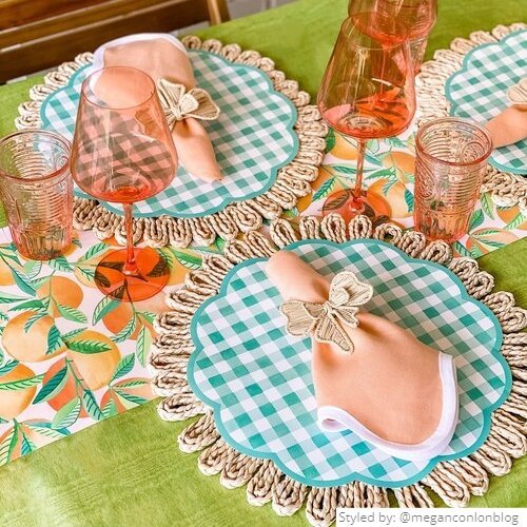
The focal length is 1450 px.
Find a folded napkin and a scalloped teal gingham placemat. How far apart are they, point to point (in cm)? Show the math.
Folded napkin: pixel (367, 365), depth ≈ 141.5 cm
Scalloped teal gingham placemat: pixel (282, 360), depth ≈ 145.2 cm
Gap across the image ≈ 8.2 cm
Depth gap = 145.2 - 141.5 = 3.7 cm
Straight-line distance = sqrt(gap across the image^2 + depth gap^2) = sqrt(8.2^2 + 3.7^2) = 9.0 cm
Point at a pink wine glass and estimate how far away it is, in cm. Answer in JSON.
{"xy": [124, 168], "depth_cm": 149.4}
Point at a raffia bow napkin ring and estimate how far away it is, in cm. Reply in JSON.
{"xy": [330, 312], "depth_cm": 144.8}
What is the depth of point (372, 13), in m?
1.708
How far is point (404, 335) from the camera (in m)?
1.432
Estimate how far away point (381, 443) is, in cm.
136.6
